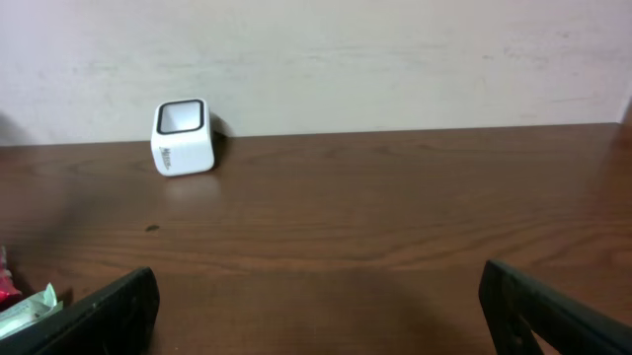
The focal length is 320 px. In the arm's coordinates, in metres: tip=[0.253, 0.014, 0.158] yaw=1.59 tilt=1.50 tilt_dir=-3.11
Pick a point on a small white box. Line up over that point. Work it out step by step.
Small white box: at (181, 134)
Going straight down, the gripper lands: below the picture
Gap right in the picture ≈ -0.204 m
Gap up in the picture ≈ 0.374 m
Picture right, in the arm's axes = (cos(yaw), sin(yaw)) = (cos(1.59), sin(1.59)) = (-0.019, 1.000)
Picture up, in the arm's axes = (-sin(yaw), cos(yaw)) = (-1.000, -0.019)
Move = gap right · picture right + gap up · picture up = -0.204 · (-0.019, 1.000) + 0.374 · (-1.000, -0.019) = (-0.370, -0.211) m
Goal = tip + move = (0.253, 0.014) + (-0.370, -0.211) = (-0.117, -0.197) m
Distance to move = √((-0.370)² + (-0.211)²) = 0.426 m
Lined up to begin with (within 0.02 m)? 0.426 ≥ 0.02, so no
